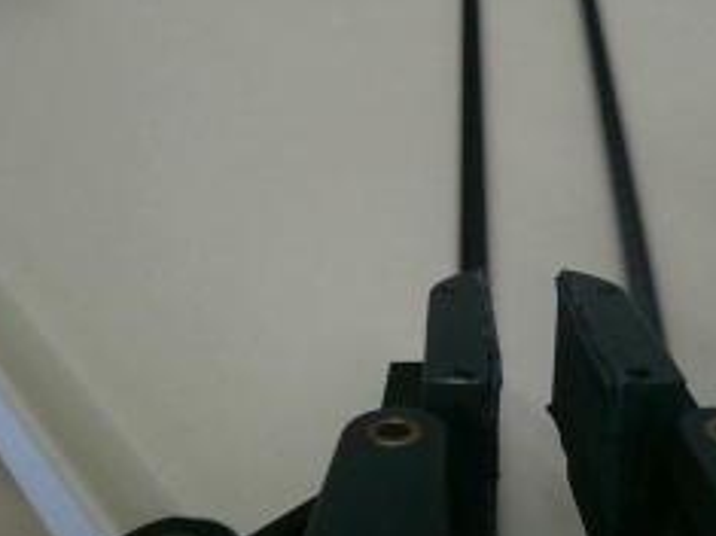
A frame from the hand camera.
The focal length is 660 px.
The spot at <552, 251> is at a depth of 15 cm.
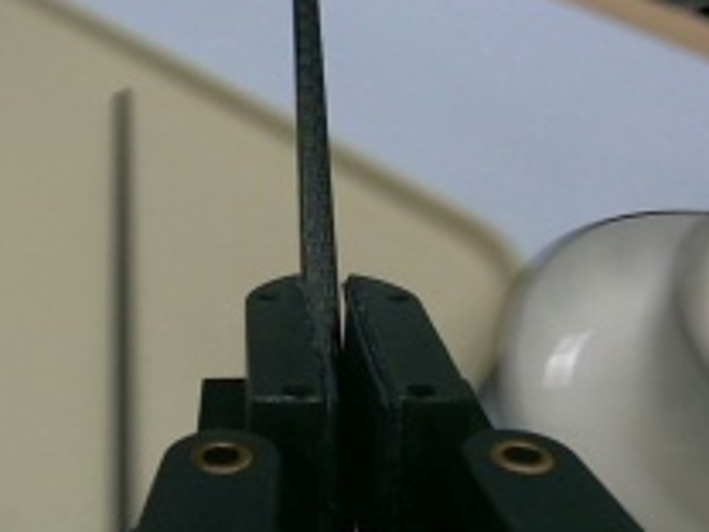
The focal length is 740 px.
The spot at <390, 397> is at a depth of 8 cm.
